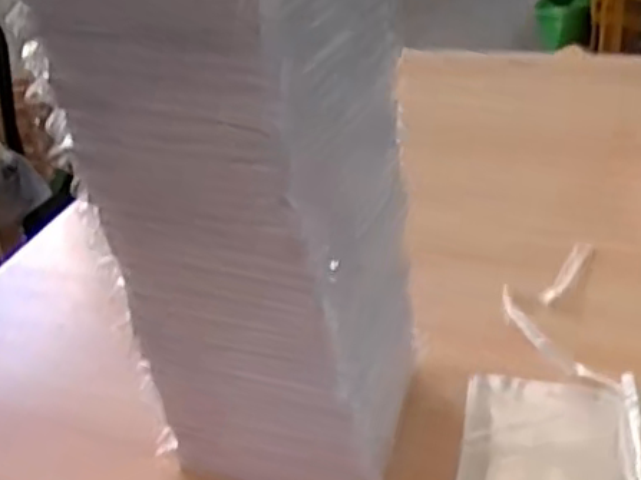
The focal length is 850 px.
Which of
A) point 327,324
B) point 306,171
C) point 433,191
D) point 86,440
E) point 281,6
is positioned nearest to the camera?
point 281,6

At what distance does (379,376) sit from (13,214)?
4.092ft

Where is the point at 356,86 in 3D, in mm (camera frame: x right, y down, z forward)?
(21, -91, 500)

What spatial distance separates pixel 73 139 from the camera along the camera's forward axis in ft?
1.65

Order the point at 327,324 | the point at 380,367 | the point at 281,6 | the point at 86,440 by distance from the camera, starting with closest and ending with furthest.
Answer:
1. the point at 281,6
2. the point at 327,324
3. the point at 380,367
4. the point at 86,440

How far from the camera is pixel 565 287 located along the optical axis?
2.569ft

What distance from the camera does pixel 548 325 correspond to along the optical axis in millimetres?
741

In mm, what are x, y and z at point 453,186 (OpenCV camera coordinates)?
(142, -57, 910)

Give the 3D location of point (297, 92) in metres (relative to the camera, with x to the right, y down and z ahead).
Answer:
(-0.012, -0.076, 0.436)

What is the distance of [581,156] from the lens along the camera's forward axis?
3.155 ft

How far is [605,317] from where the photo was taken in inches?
29.57

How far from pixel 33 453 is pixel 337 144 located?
50.0 centimetres

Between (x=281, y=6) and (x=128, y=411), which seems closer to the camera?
(x=281, y=6)

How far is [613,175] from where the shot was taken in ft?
3.06

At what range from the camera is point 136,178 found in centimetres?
51.3

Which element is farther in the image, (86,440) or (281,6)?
(86,440)

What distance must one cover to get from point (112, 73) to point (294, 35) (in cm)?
12.0

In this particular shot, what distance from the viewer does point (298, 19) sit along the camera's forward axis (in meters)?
0.42

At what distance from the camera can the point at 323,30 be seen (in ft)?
1.49

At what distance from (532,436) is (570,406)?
4.9cm

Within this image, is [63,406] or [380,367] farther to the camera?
[63,406]

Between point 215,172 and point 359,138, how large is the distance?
0.294 ft

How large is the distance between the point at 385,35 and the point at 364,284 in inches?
6.22
